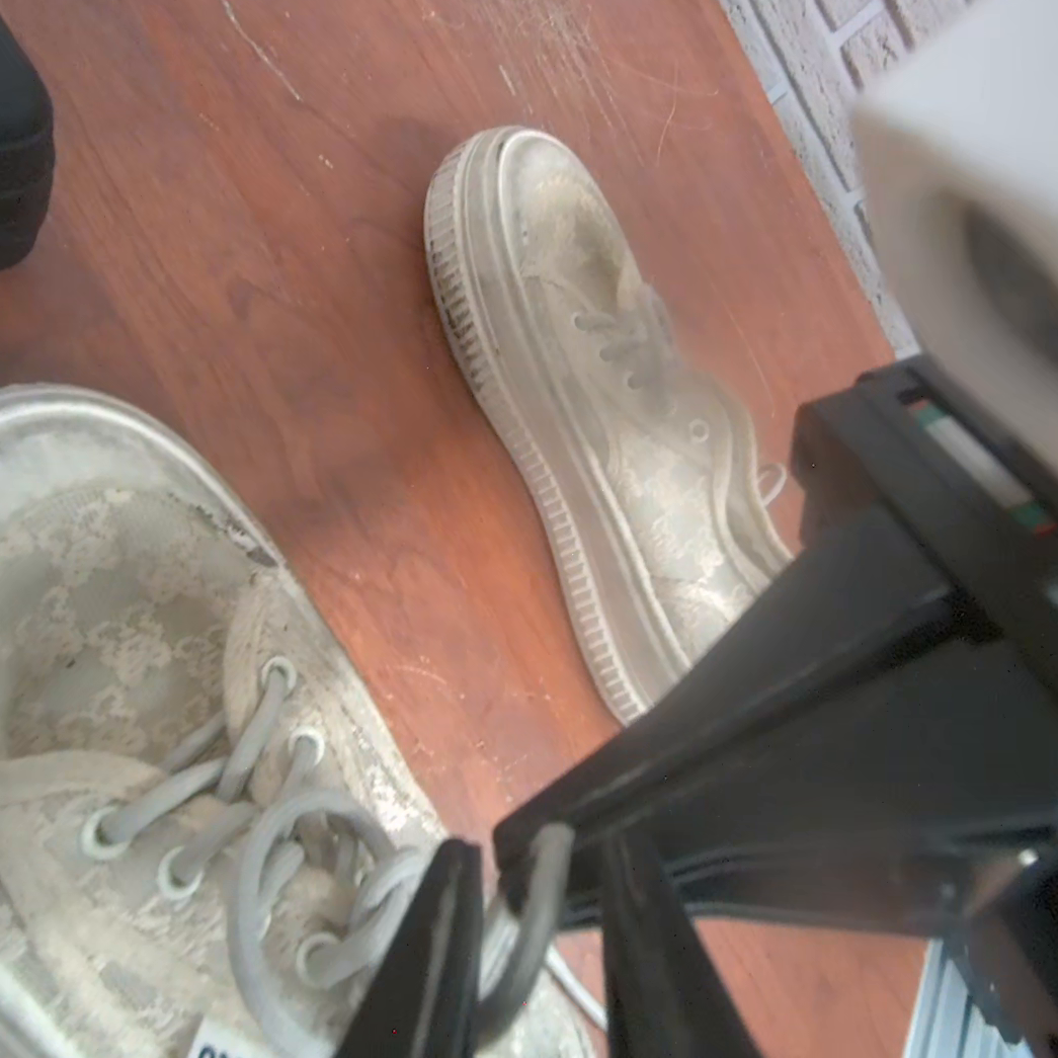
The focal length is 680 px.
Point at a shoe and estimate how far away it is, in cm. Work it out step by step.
Position in the image: (627, 435)
Endpoints: (508, 447), (692, 368)
Apparent span = √((692 − 508)² + (447 − 368)²) = 200 px
Actual span ≈ 7.8 cm
Depth = focal length × actual span ÷ apparent span = 680 × 7.8 ÷ 200 = 26.5 cm
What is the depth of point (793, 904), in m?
0.11
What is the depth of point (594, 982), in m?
0.24
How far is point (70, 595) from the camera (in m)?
0.14
